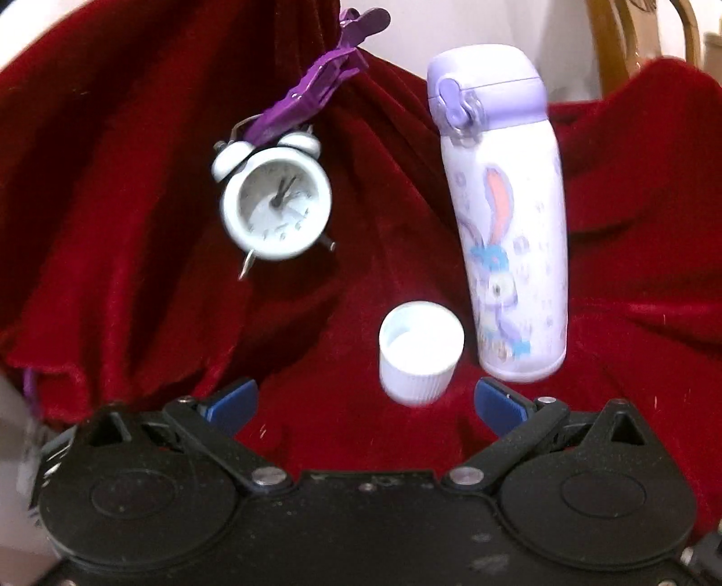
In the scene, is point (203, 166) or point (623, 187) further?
point (623, 187)

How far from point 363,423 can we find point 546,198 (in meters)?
0.157

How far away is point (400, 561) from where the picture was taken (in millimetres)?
40

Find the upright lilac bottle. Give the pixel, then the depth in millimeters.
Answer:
(506,217), 132 millimeters

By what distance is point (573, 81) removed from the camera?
241mm

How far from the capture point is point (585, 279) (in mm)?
221

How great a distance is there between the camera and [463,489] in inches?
2.18

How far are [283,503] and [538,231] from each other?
0.135 metres

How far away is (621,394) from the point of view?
0.538 feet

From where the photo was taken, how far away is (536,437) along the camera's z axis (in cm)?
7.2

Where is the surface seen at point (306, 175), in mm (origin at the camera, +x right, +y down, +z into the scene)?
(-26, -51, 132)

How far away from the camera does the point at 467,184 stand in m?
0.137

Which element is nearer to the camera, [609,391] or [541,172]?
[541,172]

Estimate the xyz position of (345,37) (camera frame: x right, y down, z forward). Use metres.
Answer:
(-0.011, -0.114, 0.114)

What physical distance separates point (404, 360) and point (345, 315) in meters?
0.042

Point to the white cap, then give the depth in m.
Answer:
[421,352], 0.190 m

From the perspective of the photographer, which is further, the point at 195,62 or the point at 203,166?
the point at 203,166

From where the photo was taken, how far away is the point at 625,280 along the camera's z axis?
0.656ft

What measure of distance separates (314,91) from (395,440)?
0.181m

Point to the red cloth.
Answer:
[632, 226]
